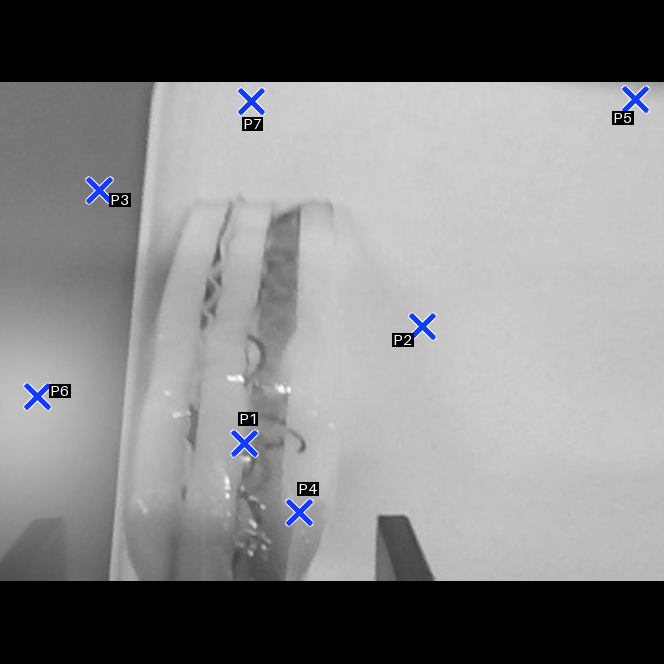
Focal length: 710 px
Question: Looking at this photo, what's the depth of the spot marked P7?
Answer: about 235 mm

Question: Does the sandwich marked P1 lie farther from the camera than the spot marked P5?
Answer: no

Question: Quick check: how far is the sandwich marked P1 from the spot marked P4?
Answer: about 21 mm

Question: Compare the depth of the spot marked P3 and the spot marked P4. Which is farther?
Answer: the spot marked P3

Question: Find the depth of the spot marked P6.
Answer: about 248 mm

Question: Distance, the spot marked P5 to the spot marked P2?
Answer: about 110 mm

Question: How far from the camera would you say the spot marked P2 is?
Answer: about 252 mm

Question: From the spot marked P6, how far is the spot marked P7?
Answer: about 127 mm

